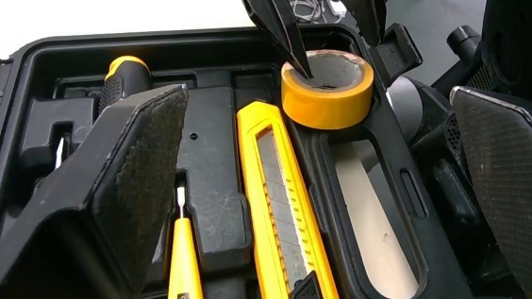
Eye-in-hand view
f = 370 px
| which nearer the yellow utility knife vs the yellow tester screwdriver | yellow tester screwdriver |
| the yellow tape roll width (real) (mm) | 49 |
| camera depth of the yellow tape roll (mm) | 196 |
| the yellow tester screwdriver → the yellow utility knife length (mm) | 52 |
